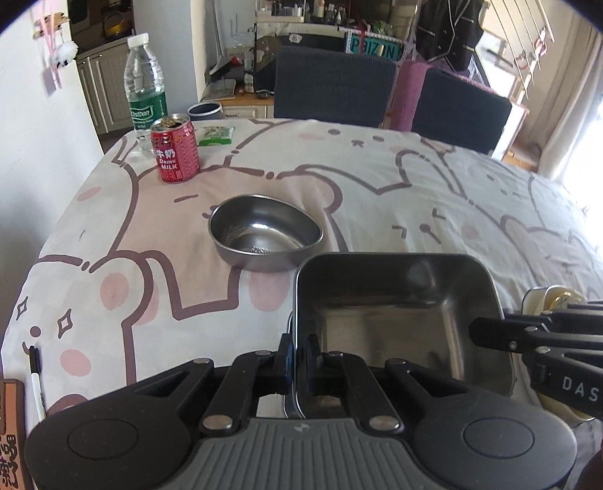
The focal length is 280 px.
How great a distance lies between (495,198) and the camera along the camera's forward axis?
43.3cm

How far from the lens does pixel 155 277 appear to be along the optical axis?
11.20 inches

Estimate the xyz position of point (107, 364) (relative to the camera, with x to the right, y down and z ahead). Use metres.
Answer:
(-0.192, 0.089, 0.223)

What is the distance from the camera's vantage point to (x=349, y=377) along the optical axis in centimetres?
8.5

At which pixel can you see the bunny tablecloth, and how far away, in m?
(377, 181), 0.410 m

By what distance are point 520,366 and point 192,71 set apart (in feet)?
7.26

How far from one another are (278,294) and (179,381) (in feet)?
0.66

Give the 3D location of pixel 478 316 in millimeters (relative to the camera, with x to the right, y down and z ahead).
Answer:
(119, 27, 161)

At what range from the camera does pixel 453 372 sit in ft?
0.56

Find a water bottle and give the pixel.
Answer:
[145, 91]

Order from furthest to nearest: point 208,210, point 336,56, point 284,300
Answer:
point 336,56, point 208,210, point 284,300

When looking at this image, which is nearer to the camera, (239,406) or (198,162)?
(239,406)

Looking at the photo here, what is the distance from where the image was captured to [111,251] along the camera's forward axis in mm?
300

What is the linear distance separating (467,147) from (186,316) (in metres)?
1.19

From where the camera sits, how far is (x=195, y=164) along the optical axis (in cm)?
37.9

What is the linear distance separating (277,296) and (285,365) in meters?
0.18

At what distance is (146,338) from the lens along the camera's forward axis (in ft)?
0.80

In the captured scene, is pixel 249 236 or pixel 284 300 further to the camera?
pixel 249 236

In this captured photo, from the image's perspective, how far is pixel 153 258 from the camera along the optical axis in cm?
29.9
